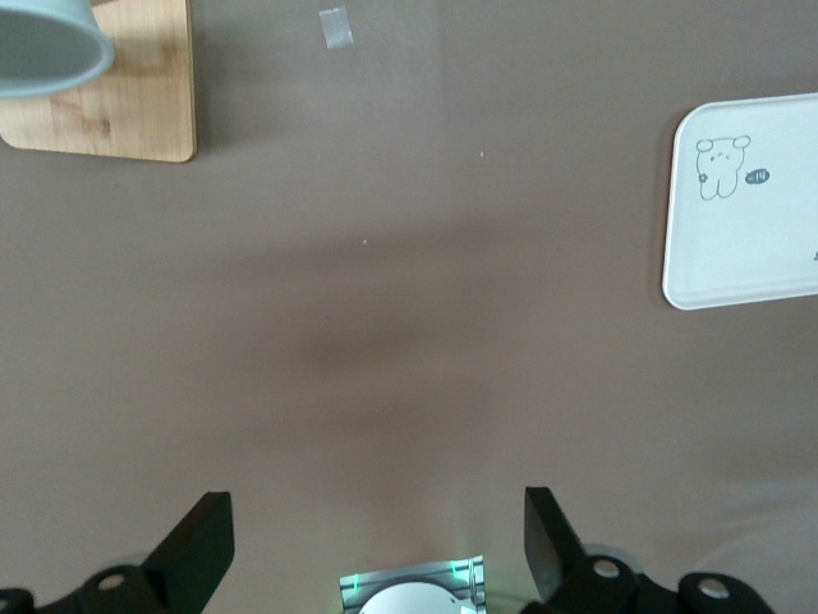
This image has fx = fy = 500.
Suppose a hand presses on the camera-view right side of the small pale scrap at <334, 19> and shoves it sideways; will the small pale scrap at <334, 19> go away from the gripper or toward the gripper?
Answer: away from the gripper
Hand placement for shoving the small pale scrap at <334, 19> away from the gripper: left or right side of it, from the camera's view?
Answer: right
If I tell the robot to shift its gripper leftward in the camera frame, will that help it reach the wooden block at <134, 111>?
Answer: yes
